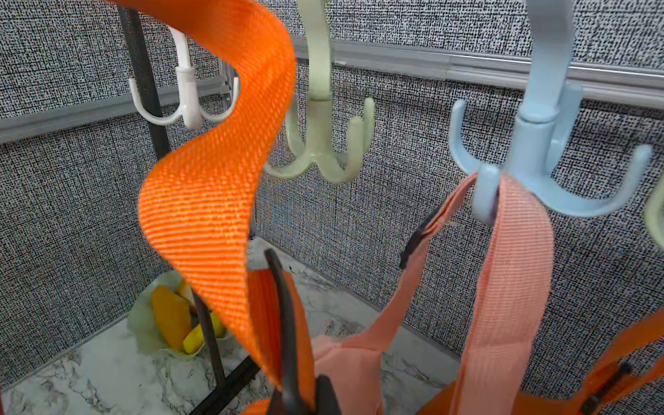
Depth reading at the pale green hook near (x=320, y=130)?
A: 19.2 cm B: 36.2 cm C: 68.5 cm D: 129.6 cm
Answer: A
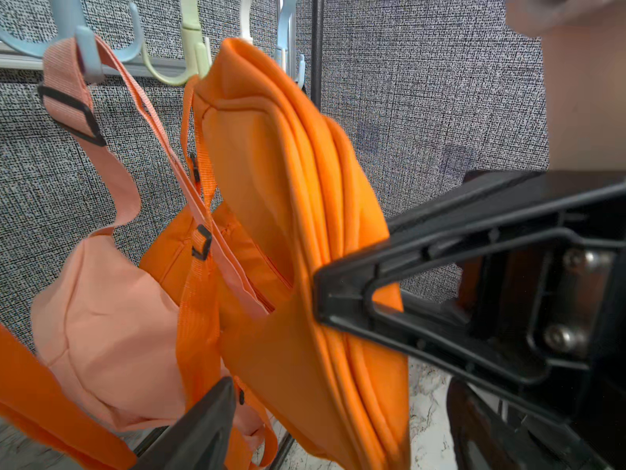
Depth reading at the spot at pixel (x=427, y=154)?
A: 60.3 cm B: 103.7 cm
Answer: A
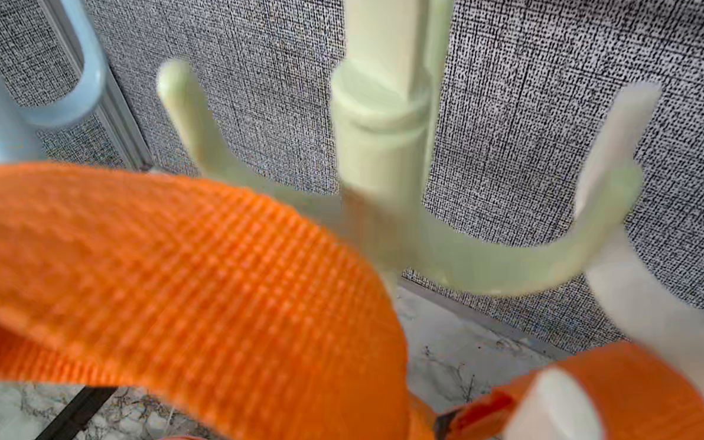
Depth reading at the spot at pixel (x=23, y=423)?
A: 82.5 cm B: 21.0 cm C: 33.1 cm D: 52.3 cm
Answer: D
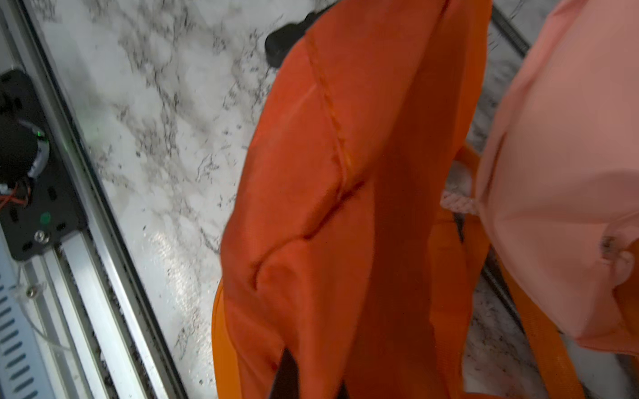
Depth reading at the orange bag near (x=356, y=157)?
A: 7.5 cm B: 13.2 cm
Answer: A
